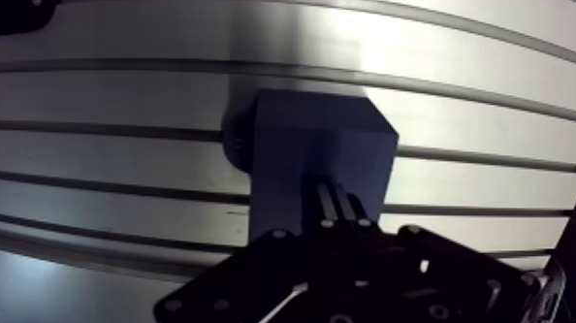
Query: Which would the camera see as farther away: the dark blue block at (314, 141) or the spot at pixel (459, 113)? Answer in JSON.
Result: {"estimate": "spot at pixel (459, 113)"}
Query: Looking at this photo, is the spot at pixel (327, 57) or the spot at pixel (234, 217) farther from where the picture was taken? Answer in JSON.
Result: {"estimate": "spot at pixel (234, 217)"}
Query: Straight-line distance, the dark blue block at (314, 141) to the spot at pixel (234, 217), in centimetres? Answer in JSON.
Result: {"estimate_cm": 12.7}
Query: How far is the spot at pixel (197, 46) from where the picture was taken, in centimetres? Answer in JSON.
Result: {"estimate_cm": 22.9}
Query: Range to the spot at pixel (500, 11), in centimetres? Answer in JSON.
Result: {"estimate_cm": 22.2}
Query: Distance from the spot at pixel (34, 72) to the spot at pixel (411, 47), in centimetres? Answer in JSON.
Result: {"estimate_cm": 27.5}
